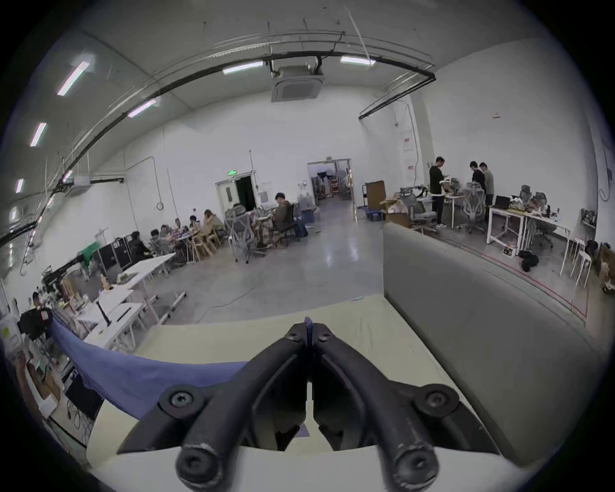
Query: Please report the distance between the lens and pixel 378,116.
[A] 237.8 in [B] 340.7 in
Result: [A] 237.8 in
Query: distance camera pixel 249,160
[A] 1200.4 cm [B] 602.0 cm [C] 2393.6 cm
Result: [B] 602.0 cm
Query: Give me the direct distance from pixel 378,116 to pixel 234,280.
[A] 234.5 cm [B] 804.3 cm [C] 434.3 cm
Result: [B] 804.3 cm
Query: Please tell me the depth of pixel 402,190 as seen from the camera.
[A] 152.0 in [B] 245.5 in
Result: [A] 152.0 in
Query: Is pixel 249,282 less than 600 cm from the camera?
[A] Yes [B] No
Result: [A] Yes
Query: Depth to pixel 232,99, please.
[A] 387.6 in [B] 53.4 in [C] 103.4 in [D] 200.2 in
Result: [D] 200.2 in
